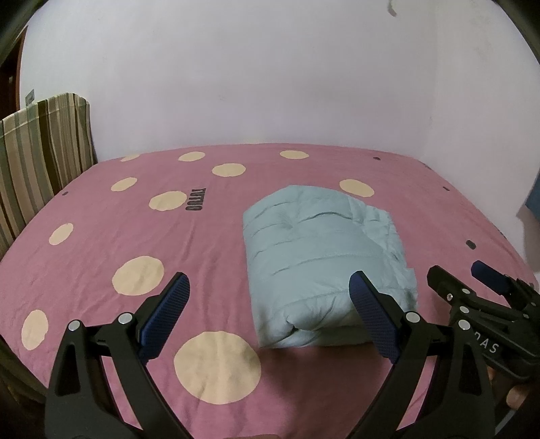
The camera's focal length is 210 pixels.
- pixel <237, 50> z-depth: 24.5 in.
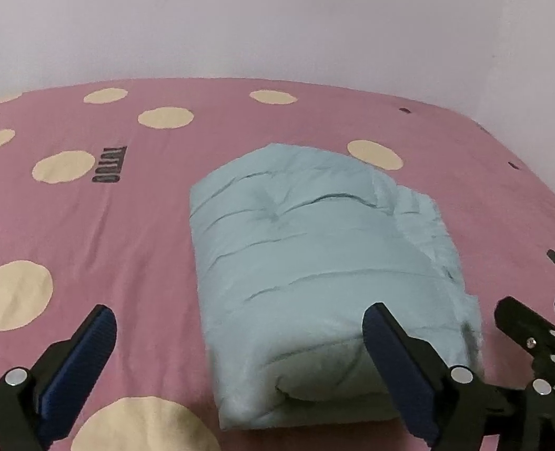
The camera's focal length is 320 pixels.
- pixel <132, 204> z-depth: 14.0 in.
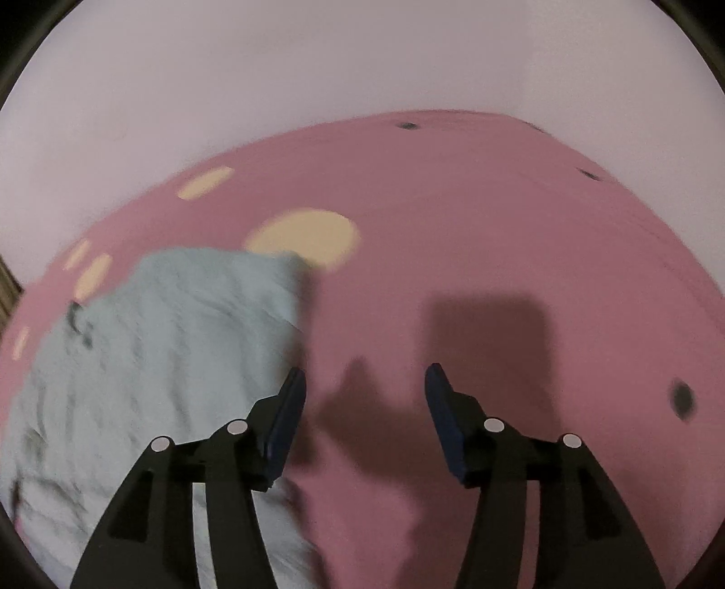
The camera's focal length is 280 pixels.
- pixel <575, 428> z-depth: 5.0 in.
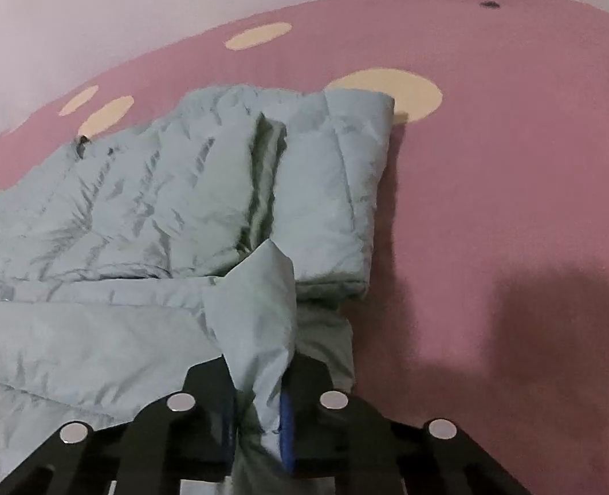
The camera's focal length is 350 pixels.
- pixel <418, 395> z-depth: 5.3 in.
